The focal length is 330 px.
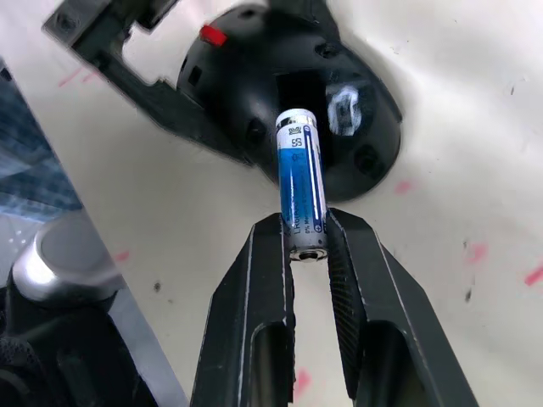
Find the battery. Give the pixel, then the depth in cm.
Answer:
[301,180], 10.0 cm

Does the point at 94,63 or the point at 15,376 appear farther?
the point at 15,376

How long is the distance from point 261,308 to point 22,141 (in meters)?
0.986

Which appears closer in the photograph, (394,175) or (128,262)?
(394,175)

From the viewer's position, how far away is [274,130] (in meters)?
0.130

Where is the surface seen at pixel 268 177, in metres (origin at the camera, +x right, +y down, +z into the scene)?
(-0.001, -0.009, 0.144)

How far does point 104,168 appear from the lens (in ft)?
0.598

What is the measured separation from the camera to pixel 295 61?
0.431 feet

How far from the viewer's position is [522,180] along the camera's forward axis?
0.124 meters

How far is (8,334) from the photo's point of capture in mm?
254

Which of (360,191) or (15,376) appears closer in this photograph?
(360,191)

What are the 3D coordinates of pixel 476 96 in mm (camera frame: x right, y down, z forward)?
(86, -42, 135)

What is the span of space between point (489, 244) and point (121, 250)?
0.548ft

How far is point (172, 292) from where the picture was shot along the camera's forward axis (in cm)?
15.6

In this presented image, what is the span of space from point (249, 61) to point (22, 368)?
256 mm

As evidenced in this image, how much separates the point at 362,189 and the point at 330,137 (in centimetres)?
2.7

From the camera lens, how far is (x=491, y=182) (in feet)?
0.417

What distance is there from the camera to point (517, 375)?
112mm
